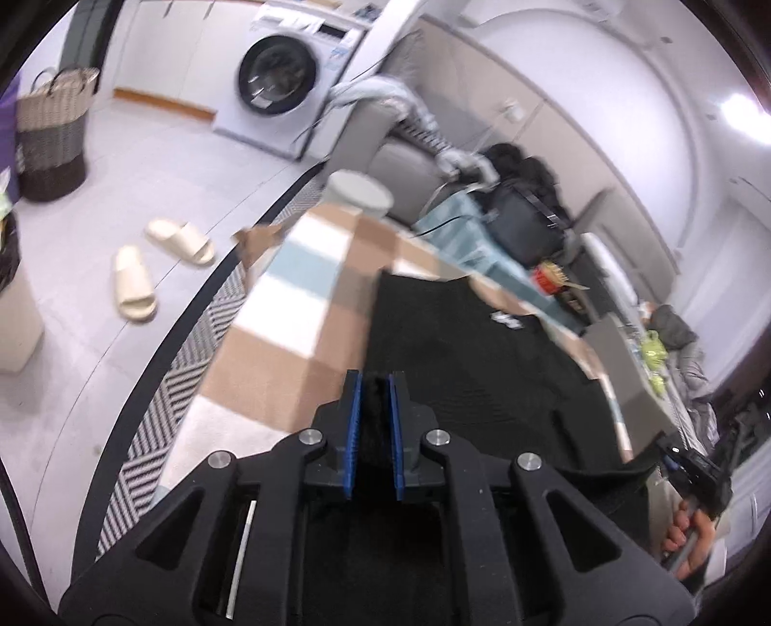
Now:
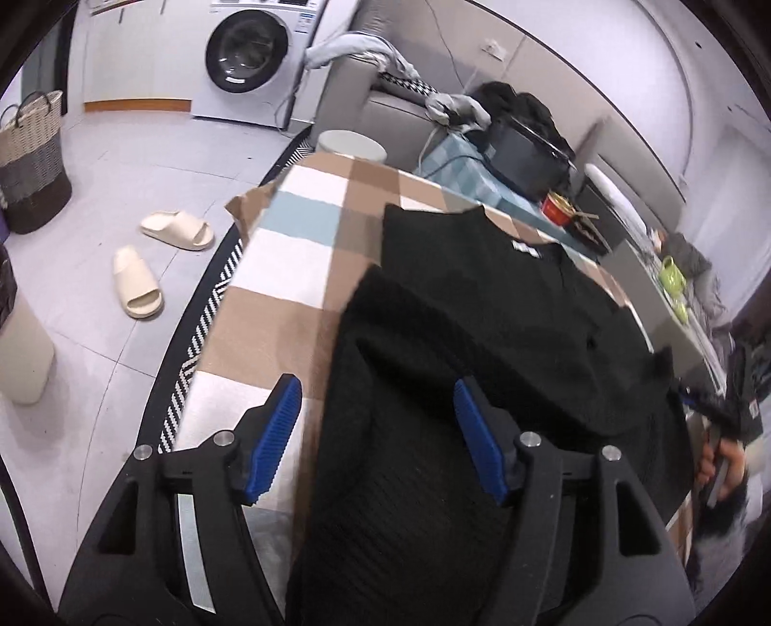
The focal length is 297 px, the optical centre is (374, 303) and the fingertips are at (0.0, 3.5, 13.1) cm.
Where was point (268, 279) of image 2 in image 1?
[267, 322]
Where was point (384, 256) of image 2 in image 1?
[372, 317]
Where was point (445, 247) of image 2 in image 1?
[429, 313]
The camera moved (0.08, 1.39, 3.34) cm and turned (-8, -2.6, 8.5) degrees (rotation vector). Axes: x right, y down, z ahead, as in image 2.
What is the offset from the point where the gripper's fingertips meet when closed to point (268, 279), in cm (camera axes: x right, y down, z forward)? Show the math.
Match in image 1: (267, 322)
Lens distortion: too large to triangulate
Estimated depth ≈ 22.3 cm
Right of the camera ≈ -8.4 cm
Down from the camera ≈ -2.0 cm
From the fingertips = (right, down, depth) − fingertips = (-8.4, -2.0, 22.3) − (0.0, 3.5, 13.1) = (-8.4, -5.5, 9.2) cm
Would closing now pinch that exact spot? no
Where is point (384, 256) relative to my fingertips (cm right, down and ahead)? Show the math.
Match in image 1: (372, 317)
Lens distortion: small
Without the rotation = (372, 317) rotated by (8, 2.6, -8.5) degrees = (384, 275)
Parallax in y = 275 − 256 = 19 px
Pixels from centre = 275 − 303 = -28 px
Depth = (focal length × move down − pixels from centre × move ahead) ÷ parallax = (297 × 1.39 − (-28) × 3.34) ÷ 19 = (412.83 − (-93.52)) ÷ 19 = 506.35 ÷ 19 = 26.7 cm
Right of the camera = (x − centre x) × depth ÷ focal length = (384 − 374) × 26.7 ÷ 297 = 0.9 cm
Down from the camera = (y − centre y) × depth ÷ focal length = (256 − 303) × 26.7 ÷ 297 = -4.2 cm
From the fingertips = (right, down, depth) − fingertips = (0.9, -4.2, 26.7) − (0.0, 3.5, 13.1) = (0.9, -7.7, 13.6) cm
Would closing now pinch that exact spot? no
